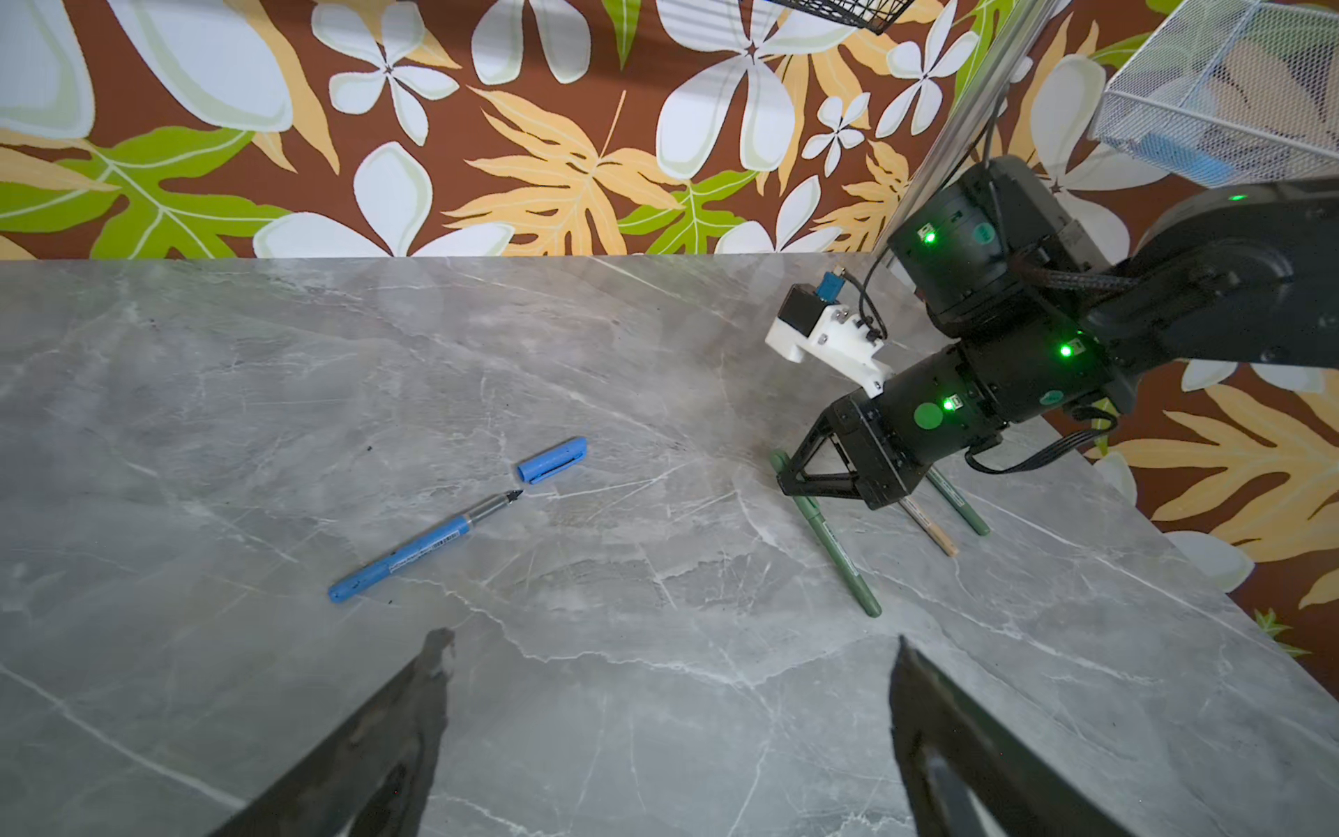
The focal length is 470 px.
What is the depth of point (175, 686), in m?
0.232
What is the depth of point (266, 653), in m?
0.249
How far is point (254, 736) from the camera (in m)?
0.228
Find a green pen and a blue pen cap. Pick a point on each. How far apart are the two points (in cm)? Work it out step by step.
Green pen: at (806, 503), depth ≈ 39.3 cm
Blue pen cap: at (560, 457), depth ≈ 36.2 cm
Gap across the image ≈ 20.3 cm
Depth gap = 39.3 − 36.2 = 3.1 cm
Straight-line distance = √(gap across the image² + depth gap²) = √(20.3² + 3.1²) = 20.5 cm
